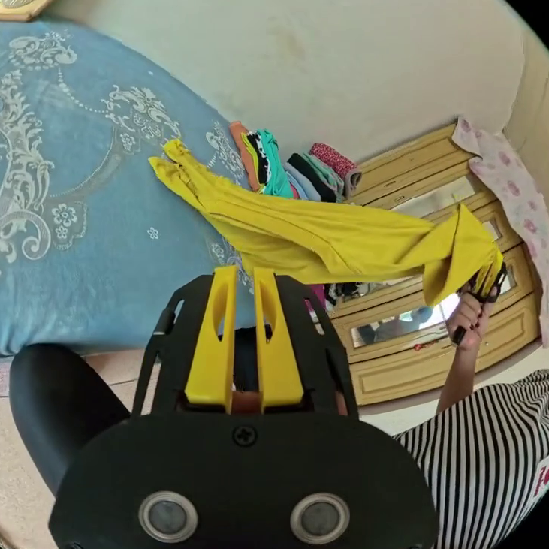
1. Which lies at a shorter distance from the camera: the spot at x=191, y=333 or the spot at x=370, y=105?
the spot at x=191, y=333
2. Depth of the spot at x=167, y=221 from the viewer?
about 39.3 cm
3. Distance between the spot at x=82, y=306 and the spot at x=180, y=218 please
about 28.4 cm
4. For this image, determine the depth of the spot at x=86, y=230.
about 23.7 cm
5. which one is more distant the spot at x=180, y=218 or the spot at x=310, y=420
the spot at x=180, y=218
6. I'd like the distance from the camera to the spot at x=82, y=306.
about 20.8 cm
